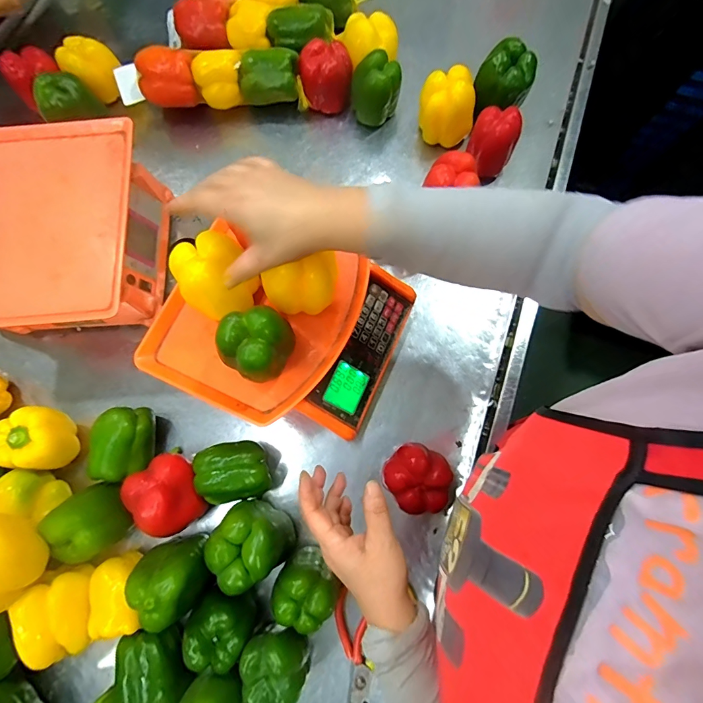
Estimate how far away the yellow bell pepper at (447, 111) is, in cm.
62.8
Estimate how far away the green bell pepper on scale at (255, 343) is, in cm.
40.6
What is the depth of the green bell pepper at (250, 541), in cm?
45.6
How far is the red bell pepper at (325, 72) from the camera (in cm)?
64.1
